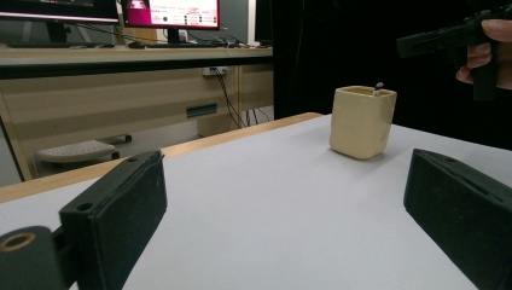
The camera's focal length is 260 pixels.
How wide is the cup from the gripper's point of view? Tell me briefly.
Answer: It's about 9.7 cm across.
